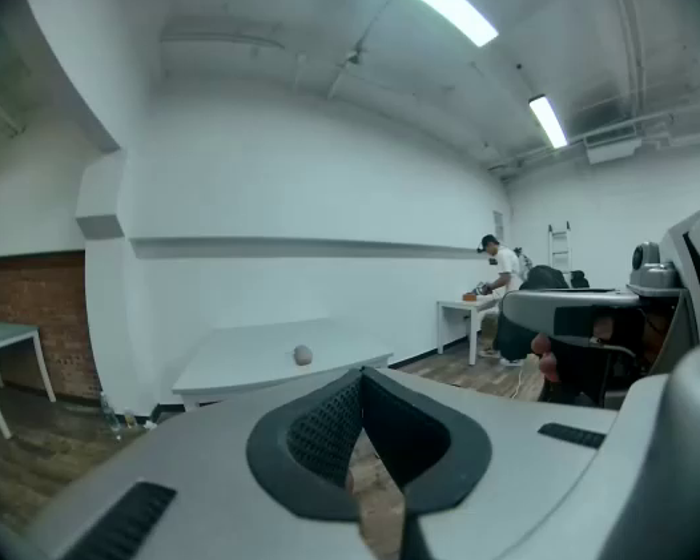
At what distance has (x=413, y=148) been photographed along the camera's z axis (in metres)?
2.362

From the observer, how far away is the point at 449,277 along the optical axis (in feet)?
9.399

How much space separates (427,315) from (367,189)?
1.841 meters

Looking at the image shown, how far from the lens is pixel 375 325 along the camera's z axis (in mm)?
2295

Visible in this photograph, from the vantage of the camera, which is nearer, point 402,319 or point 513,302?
point 513,302

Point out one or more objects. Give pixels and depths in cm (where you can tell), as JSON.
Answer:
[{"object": "glasses case", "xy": [304, 355]}, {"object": "table", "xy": [242, 358], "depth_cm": 102.0}]

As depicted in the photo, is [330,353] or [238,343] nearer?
[330,353]

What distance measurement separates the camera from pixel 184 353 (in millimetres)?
1450

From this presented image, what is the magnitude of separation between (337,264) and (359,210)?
603 mm

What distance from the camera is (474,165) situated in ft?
10.166

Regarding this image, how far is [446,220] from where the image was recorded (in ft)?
8.686

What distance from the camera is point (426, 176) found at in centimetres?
246.9

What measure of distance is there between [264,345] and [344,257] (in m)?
1.198

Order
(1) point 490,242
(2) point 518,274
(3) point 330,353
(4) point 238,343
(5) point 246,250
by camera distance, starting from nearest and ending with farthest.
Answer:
1. (3) point 330,353
2. (4) point 238,343
3. (5) point 246,250
4. (2) point 518,274
5. (1) point 490,242

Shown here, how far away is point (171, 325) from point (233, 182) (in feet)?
4.393

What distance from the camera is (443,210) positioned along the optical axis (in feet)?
8.603

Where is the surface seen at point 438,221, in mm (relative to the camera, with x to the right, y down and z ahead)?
(1218, -802, 2564)

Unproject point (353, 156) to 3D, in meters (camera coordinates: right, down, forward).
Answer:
(0.031, -1.342, 1.962)
